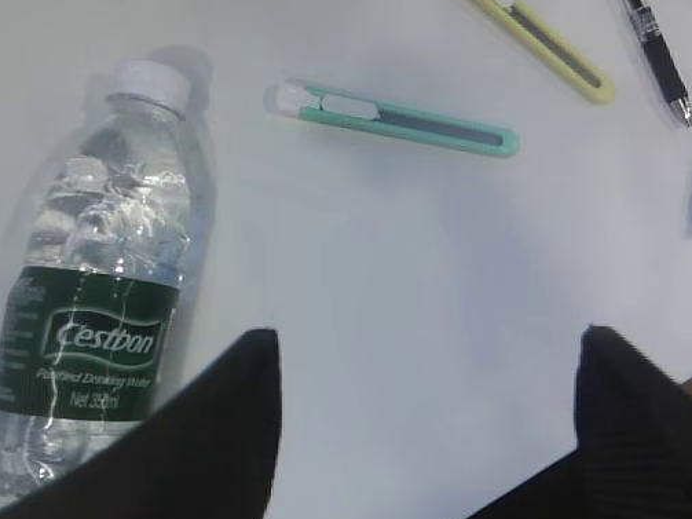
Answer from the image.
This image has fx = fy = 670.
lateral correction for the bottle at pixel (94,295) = left
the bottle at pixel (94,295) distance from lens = 259 millimetres
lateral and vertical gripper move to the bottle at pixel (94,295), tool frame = left by 126 millimetres; down by 55 millimetres
